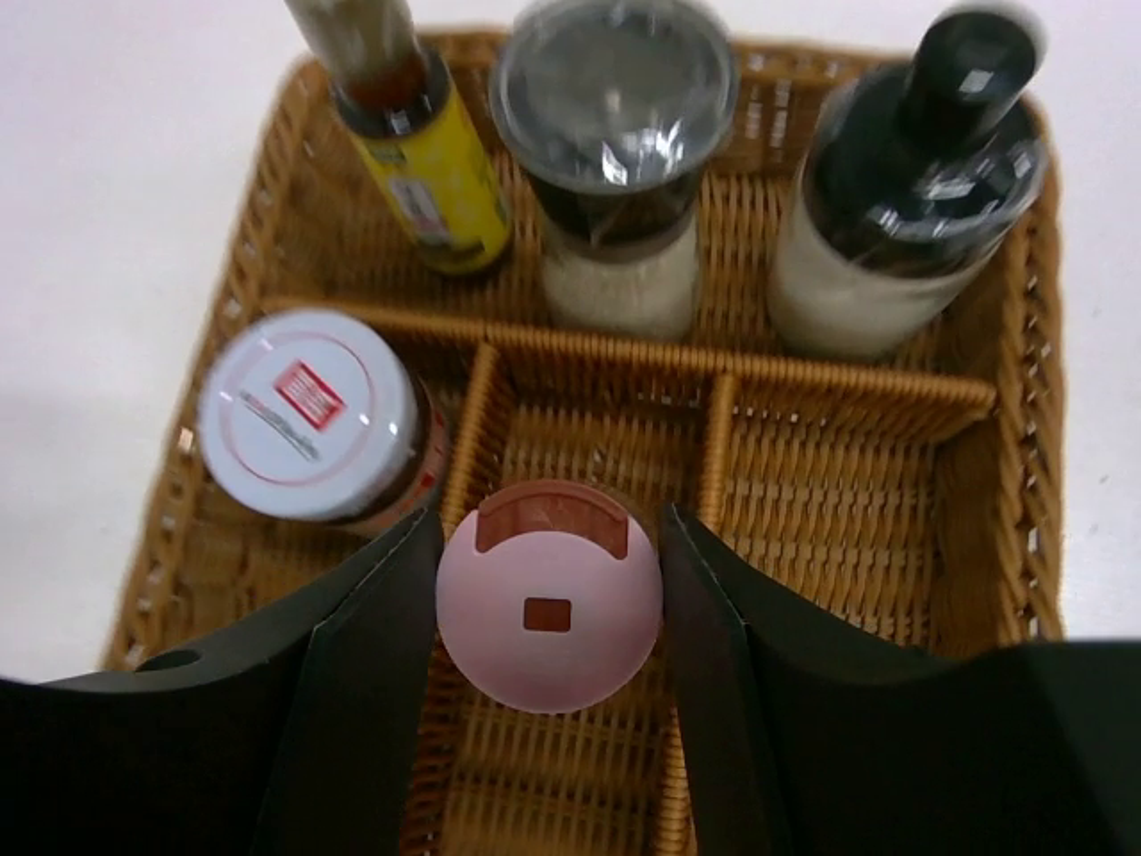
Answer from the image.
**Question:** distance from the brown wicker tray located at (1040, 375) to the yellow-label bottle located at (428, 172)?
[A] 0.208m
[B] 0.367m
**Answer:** A

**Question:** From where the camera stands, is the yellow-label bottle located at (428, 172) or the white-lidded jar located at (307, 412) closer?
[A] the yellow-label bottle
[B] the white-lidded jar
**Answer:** B

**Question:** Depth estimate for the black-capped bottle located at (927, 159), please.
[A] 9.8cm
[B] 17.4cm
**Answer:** B

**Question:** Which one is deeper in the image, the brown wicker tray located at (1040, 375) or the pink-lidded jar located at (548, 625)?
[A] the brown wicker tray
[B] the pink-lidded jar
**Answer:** A

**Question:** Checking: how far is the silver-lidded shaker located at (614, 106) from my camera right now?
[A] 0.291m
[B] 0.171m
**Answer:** B

